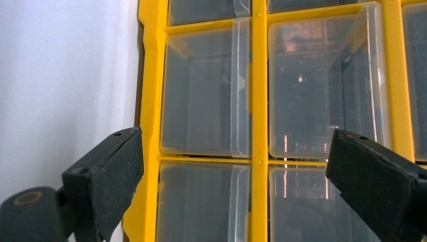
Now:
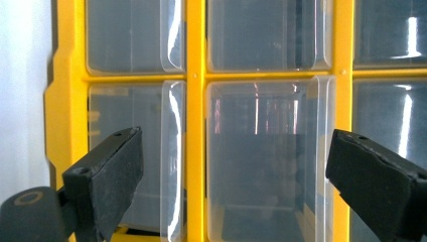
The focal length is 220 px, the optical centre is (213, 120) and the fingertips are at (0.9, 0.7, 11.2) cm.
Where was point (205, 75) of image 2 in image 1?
[268, 161]
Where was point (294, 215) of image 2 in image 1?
out of view
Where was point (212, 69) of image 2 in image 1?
[274, 154]
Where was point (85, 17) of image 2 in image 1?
[161, 106]
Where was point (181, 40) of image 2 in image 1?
[248, 132]
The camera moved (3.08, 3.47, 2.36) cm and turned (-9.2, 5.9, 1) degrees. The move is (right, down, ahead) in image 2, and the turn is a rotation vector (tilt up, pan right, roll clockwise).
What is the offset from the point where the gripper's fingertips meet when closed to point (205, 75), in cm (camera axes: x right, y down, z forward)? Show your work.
In image 1: (268, 161)
Lens distortion: small
With the camera's turn undone = (268, 161) rotated by (9.2, -5.9, -1) degrees = (244, 124)
Parallax in y = 124 − 75 = 49 px
Pixels from centre = 124 − 120 = 4 px
Depth = (focal length × move down − pixels from centre × move ahead) ÷ parallax = (220 × 3.47 − 4 × 2.36) ÷ 49 = (763.4 − 9.44) ÷ 49 = 753.96 ÷ 49 = 15.4 cm
Right of the camera = (x − centre x) × depth ÷ focal length = (205 − 213) × 15.4 ÷ 220 = -0.6 cm
Down from the camera = (y − centre y) × depth ÷ focal length = (75 − 120) × 15.4 ÷ 220 = -3.1 cm
Offset = (right, down, depth) − fingertips = (-0.6, -3.1, 15.4) − (0.9, 0.7, 11.2) = (-1.5, -3.8, 4.2) cm
Between the fingers? no
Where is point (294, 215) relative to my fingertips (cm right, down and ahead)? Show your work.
In image 1: out of view, so can't triangulate
Depth ≈ 15.1 cm
Right of the camera = (x − centre x) × depth ÷ focal length = (294 − 213) × 15.1 ÷ 220 = 5.6 cm
Down from the camera = (y − centre y) × depth ÷ focal length = (215 − 120) × 15.1 ÷ 220 = 6.5 cm
Offset = (right, down, depth) − fingertips = (5.6, 6.5, 15.1) − (0.9, 0.7, 11.2) = (4.7, 5.8, 3.9) cm
Between the fingers? no
